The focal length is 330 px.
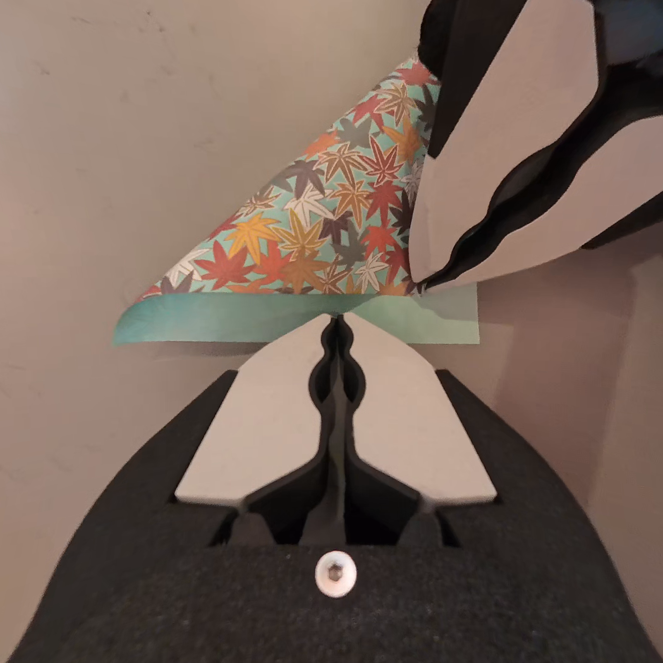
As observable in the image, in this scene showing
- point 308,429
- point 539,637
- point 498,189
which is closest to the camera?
point 539,637

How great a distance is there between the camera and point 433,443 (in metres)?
0.072

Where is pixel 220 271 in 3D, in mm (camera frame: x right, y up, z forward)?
(-35, 19, 109)

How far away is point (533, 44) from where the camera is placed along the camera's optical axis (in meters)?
0.077

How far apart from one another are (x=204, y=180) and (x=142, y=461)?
0.131 m

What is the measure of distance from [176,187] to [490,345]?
15.9 centimetres

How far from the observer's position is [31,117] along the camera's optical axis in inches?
6.26

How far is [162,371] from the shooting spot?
142 mm

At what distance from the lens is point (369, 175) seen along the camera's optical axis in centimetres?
12.1

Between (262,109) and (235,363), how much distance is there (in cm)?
12.2

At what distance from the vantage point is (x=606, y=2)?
0.083m

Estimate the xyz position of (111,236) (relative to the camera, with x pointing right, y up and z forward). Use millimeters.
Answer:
(-96, 41, 151)

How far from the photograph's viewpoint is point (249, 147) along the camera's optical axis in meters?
0.161

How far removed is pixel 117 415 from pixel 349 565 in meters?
0.127

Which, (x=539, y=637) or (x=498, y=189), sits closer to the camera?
(x=539, y=637)

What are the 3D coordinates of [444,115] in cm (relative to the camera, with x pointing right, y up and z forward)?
(3.1, 5.9, 9.2)

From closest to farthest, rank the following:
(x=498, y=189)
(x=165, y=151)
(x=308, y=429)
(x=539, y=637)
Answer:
1. (x=539, y=637)
2. (x=308, y=429)
3. (x=498, y=189)
4. (x=165, y=151)

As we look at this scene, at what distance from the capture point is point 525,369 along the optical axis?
5.78 inches

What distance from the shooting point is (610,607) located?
46mm

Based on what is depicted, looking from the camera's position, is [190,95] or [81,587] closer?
[81,587]

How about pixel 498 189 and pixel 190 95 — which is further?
pixel 190 95

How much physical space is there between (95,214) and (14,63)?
0.084m

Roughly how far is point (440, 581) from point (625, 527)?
15.0 centimetres
